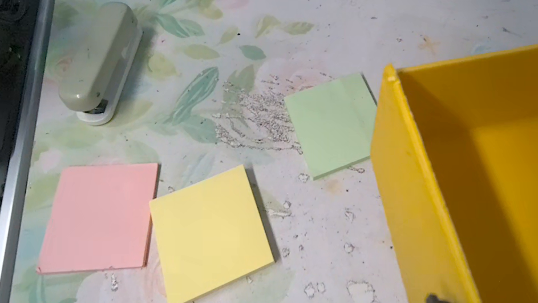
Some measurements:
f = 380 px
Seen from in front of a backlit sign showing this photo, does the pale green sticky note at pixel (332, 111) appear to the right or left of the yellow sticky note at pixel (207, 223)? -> right
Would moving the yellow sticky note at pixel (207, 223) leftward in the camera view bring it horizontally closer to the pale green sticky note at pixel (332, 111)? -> no
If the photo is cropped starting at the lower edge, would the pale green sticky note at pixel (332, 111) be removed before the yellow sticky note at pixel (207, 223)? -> no
